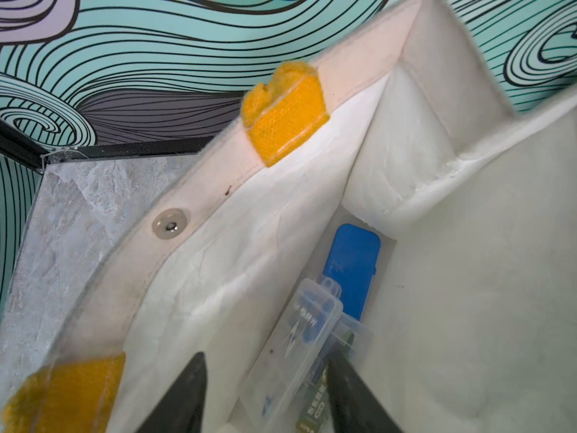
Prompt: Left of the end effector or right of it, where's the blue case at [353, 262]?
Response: Right.

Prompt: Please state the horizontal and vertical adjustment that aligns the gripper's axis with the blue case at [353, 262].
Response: Right 95mm and down 72mm.

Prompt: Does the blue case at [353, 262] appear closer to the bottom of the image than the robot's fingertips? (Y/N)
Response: N.

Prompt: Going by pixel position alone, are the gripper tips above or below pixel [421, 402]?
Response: Above.

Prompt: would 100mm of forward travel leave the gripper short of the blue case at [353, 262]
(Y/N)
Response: Y.

